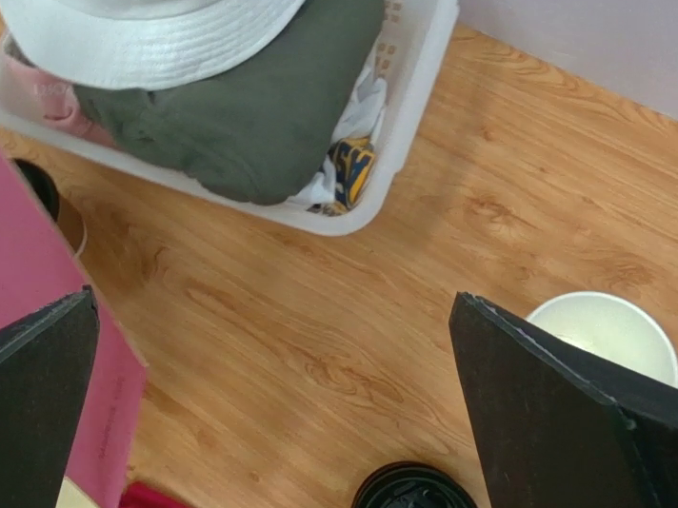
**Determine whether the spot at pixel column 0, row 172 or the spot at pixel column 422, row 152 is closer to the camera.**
the spot at pixel column 0, row 172

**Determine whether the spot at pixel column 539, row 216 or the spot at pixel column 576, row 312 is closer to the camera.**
the spot at pixel column 576, row 312

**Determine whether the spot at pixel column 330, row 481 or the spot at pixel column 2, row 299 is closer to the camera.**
the spot at pixel column 2, row 299

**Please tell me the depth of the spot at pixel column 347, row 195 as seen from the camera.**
0.477 meters

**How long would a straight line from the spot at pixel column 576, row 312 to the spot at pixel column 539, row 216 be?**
0.177 meters

